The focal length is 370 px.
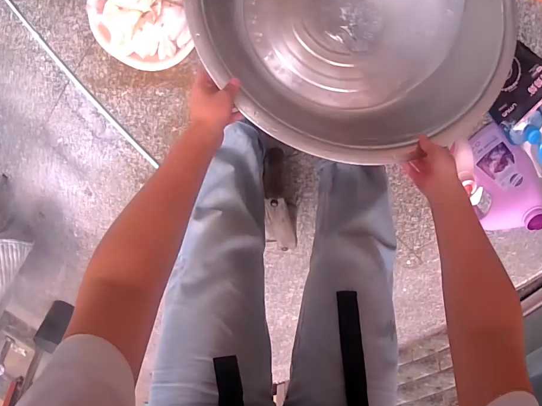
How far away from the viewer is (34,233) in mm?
1308

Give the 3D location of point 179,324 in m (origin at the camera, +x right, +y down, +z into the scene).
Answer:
(-0.130, 0.176, 0.492)

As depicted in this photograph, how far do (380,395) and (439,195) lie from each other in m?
0.289

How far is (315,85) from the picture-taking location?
2.201 ft

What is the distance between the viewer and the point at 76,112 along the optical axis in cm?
92.1

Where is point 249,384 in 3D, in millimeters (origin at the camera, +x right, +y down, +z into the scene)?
(-31, 245, 447)

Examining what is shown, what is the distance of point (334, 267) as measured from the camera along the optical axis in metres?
0.570

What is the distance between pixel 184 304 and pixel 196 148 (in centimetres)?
23.8

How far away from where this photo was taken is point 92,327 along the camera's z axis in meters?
0.264

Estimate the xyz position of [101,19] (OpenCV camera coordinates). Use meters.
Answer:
(-0.347, -0.357, 0.608)

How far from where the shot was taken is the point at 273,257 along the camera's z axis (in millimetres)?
1247

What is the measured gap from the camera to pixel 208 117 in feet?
1.407

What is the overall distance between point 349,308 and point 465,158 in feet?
1.456

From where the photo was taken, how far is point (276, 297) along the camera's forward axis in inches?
54.62

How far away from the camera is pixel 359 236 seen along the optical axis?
0.604 m

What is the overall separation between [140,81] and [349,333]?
0.760 metres
